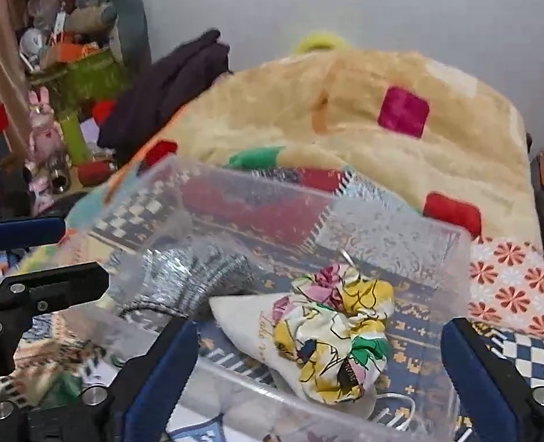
Would the point at [439, 218] be farther from the viewpoint than the point at [147, 18]?
[1] No [2] Yes

1

What's the depth of the point at [443, 84] in this frame?
[1] 41.6 inches [2] 22.8 inches

2

What's the distance between the point at [439, 218] and the point at [44, 337]?
[1] 18.6 inches [2] 28.4 inches

1

The point at [332, 375] or the point at [317, 32], which one's closer?
[1] the point at [317, 32] [2] the point at [332, 375]

2

which is deeper the point at [261, 136] or the point at [44, 337]
[1] the point at [44, 337] [2] the point at [261, 136]

2

